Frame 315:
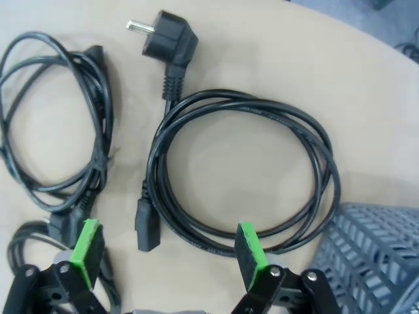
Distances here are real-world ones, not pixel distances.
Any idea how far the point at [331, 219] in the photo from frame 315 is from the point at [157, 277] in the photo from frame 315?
0.183 meters
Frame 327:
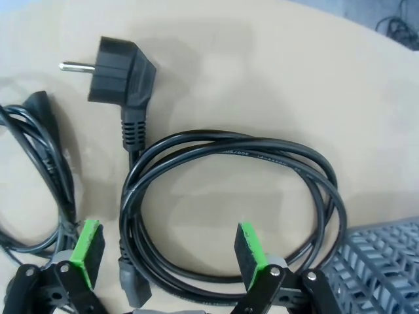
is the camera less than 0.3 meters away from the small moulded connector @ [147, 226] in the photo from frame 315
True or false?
true
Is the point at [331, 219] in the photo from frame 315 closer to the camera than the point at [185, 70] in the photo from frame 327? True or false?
false
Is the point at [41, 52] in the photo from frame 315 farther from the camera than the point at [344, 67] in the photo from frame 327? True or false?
true
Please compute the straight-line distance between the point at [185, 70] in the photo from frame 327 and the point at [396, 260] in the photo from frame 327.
0.203 meters
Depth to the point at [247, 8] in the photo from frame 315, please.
0.171 meters
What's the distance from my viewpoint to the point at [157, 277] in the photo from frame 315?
0.228 meters
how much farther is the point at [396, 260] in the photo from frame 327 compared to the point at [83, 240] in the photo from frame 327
0.029 meters
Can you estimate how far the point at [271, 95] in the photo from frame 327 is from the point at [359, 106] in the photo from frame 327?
0.073 meters
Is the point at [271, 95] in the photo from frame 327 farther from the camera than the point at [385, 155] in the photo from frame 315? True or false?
false
